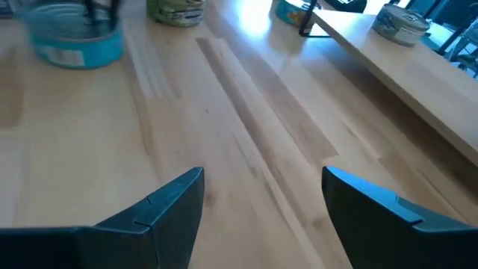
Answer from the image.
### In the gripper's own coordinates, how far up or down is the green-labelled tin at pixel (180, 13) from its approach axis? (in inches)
The gripper should go 3.8 in up.

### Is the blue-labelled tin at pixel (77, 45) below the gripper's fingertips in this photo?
No.

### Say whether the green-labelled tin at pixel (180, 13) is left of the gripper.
yes

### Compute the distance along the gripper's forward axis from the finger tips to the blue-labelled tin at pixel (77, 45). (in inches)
5.7 in more.

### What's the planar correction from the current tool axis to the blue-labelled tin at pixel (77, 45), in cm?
You'd move 16.7 cm left and 5.5 cm up.

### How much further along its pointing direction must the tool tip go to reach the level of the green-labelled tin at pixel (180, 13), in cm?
27.4 cm.

